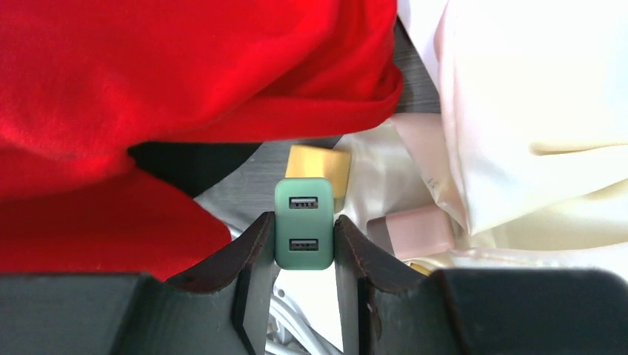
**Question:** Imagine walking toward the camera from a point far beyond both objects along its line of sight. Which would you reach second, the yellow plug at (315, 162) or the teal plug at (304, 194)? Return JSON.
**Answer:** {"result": "the teal plug"}

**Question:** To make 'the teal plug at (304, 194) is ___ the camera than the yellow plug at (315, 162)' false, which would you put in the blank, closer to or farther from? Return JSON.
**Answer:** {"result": "farther from"}

